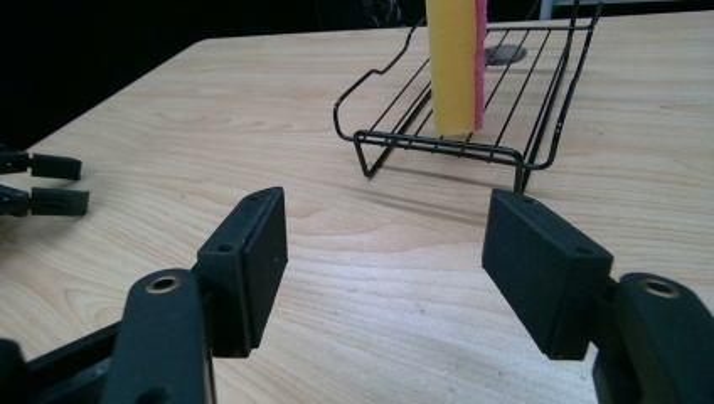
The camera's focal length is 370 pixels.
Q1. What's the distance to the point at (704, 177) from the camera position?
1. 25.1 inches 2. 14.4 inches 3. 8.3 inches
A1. 3

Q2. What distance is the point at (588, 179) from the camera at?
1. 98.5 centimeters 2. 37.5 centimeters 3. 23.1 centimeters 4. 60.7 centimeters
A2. 3

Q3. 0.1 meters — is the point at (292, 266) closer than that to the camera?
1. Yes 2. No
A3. 2

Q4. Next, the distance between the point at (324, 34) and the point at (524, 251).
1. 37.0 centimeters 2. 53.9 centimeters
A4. 2

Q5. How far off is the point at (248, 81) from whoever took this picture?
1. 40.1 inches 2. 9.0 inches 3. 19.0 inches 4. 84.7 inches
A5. 3

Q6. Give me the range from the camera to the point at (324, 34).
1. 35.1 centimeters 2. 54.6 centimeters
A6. 2

